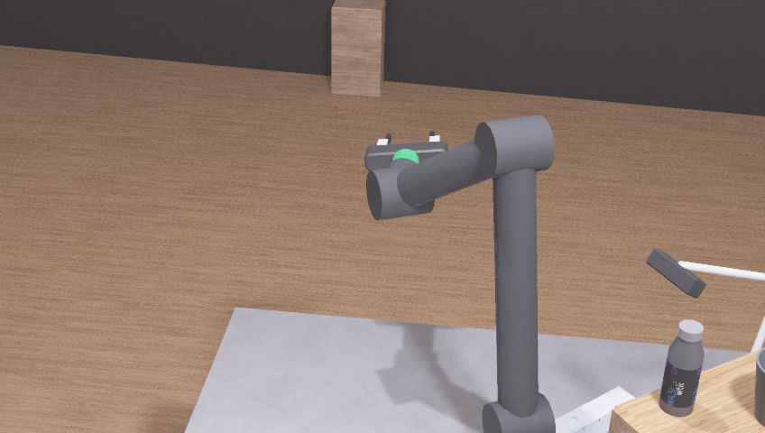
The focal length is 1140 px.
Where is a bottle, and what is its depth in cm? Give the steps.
Pixel: (683, 370)
Edges: (666, 364), (700, 371)
Size in pixels = sqrt((700 - 666)^2 + (371 - 364)^2) = 35 px
True size: about 4.3 cm
Depth = focal length * true size / size in pixels = 1140 * 4.3 / 35 = 140.1 cm
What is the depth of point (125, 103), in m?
4.59
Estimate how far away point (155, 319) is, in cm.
330.8
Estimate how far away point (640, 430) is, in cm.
143.7
